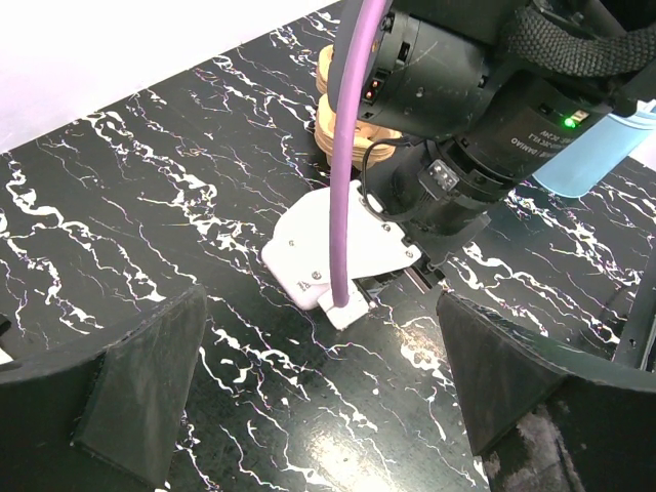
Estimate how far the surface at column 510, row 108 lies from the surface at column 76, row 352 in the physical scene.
I'd say 177 millimetres.
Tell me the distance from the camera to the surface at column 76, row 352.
Its depth is about 84 millimetres.
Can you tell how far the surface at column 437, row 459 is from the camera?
374 millimetres, roughly.
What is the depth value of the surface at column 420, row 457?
Looks like 372 millimetres.
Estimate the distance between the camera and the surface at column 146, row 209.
About 465 millimetres from the camera.
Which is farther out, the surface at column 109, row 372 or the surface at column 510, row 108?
The surface at column 510, row 108 is further away.
